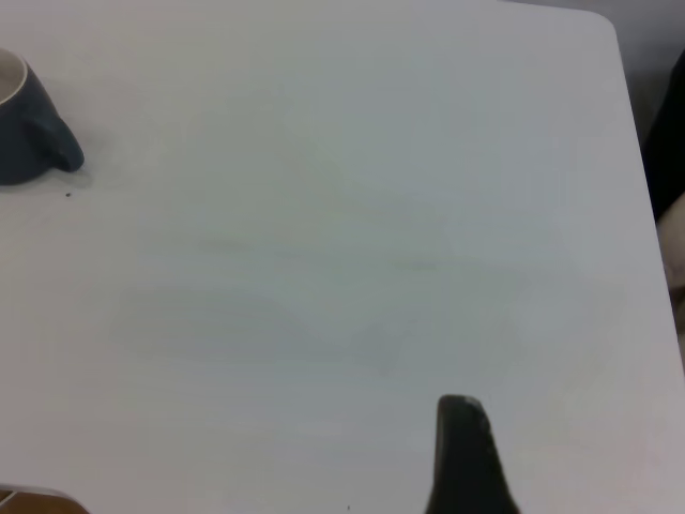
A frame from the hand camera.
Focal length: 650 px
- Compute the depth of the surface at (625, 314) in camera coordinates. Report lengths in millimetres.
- Approx. 530 millimetres
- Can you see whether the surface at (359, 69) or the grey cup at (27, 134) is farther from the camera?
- The surface at (359, 69)
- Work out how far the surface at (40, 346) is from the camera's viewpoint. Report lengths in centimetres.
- Approx. 48.9 centimetres
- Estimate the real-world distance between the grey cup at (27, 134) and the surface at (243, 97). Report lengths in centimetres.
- Approx. 19.8 centimetres
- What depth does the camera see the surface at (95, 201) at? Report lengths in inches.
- Approx. 22.0 inches
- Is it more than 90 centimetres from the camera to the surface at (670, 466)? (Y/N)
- N
